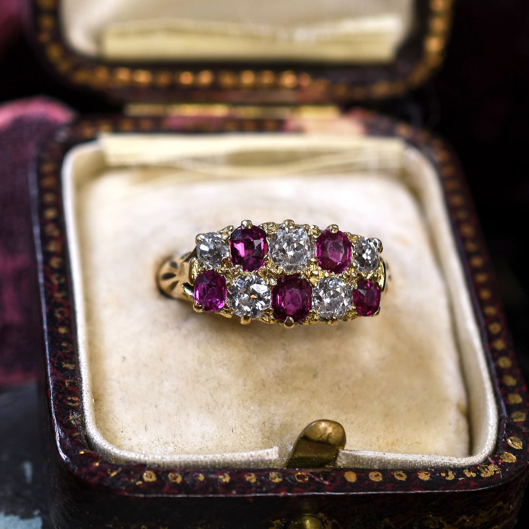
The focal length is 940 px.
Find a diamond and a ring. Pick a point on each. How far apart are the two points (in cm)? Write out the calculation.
Diamond: pixel (291, 247), depth ≈ 7.7 cm
Ring: pixel (279, 274), depth ≈ 7.7 cm
Gap across the image ≈ 0.2 cm
Depth gap = 7.7 - 7.7 = 0.0 cm
Distance = √(gap across the image² + depth gap²) = √(0.2² + 0.0²) = 0.2 cm
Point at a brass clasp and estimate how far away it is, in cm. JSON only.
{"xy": [318, 445], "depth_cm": 7.3}
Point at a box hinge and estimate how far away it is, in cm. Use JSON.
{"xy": [234, 110], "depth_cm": 10.9}
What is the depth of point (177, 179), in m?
0.10
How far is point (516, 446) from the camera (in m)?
0.08
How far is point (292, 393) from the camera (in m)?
0.08
